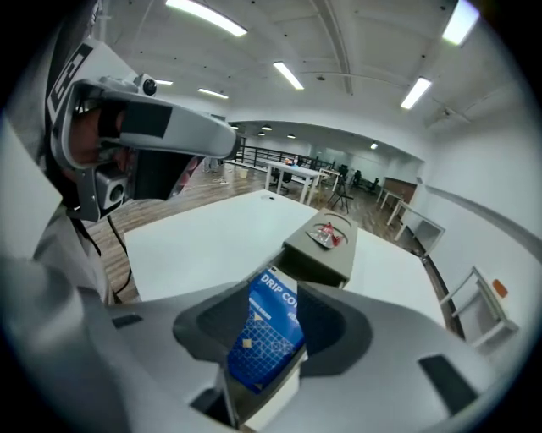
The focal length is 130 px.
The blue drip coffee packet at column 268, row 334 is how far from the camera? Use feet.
Approx. 0.4 feet.
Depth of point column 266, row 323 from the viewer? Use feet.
Approx. 0.4 feet.
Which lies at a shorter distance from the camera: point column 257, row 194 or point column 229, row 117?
Point column 257, row 194.
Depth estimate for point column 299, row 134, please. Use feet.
Approx. 15.5 feet.
